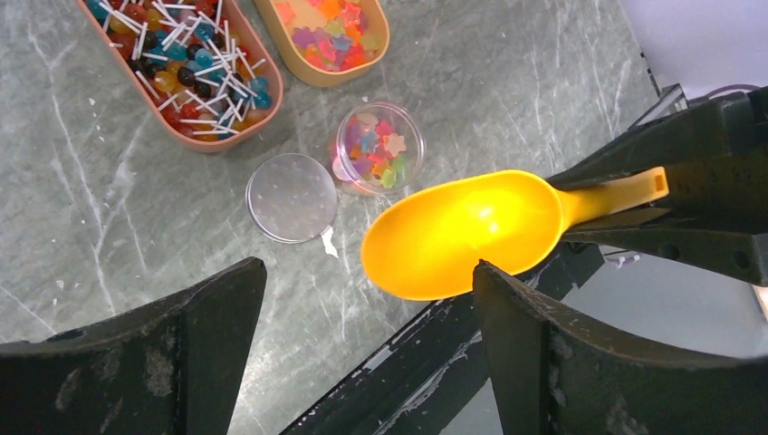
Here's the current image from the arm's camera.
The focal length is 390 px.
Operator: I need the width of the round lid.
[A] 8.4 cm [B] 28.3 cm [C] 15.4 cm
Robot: A
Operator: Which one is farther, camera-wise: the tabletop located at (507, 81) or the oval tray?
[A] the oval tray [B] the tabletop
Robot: B
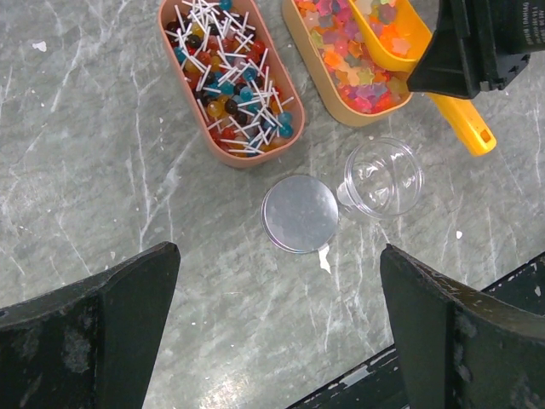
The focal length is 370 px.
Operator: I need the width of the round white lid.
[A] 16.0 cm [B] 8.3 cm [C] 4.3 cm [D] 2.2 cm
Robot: B
